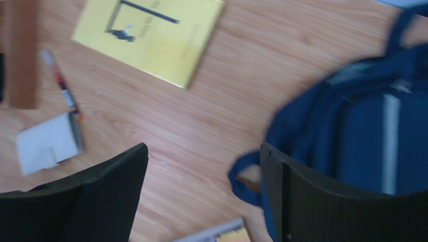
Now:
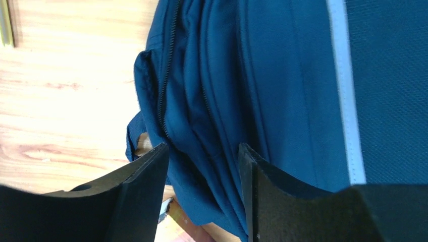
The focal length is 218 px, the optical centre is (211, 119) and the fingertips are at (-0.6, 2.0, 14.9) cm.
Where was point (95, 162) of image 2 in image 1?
[198, 175]
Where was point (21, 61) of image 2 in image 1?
[185, 98]
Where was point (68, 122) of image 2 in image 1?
[194, 143]
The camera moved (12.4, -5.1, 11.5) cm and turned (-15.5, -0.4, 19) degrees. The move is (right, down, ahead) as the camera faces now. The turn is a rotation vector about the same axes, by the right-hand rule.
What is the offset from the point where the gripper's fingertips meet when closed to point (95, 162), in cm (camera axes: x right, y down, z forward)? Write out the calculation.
Match in image 1: (198, 175)
Lens distortion: small
Without the rotation = (198, 175) rotated by (15.5, 0.4, -19) degrees = (209, 117)
Parallax in x = 209 - 95 = 114 px
Pixels from centre = 209 - 211 = -2 px
Depth = (focal length * move right - pixels from centre * move ahead) / parallax = (218 * 12.4 - (-2) * 11.5) / 114 = (2703.2 - (-23)) / 114 = 2726.2 / 114 = 23.9 cm
Right of the camera ≈ -12.9 cm
Down from the camera ≈ 4.8 cm
From the fingertips = (right, down, depth) - fingertips = (-12.9, 4.8, 23.9) - (-0.6, 2.0, 14.9) = (-12.3, 2.8, 9.0) cm
Would the fingertips close on that exact spot? no
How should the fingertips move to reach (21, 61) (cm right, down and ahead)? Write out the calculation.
Match in image 1: (185, 98)
Lens distortion: small
Without the rotation = (185, 98) rotated by (15.5, 0.4, -19) degrees = (169, 47)
Parallax in x = 169 - 21 = 148 px
Pixels from centre = 169 - 211 = -42 px
Depth = (focal length * move right - pixels from centre * move ahead) / parallax = (218 * 12.4 - (-42) * 11.5) / 148 = (2703.2 - (-483)) / 148 = 3186.2 / 148 = 21.5 cm
Right of the camera ≈ -19.0 cm
Down from the camera ≈ -5.9 cm
From the fingertips = (right, down, depth) - fingertips = (-19.0, -5.9, 21.5) - (-0.6, 2.0, 14.9) = (-18.4, -7.9, 6.6) cm
Would the fingertips close on that exact spot? no
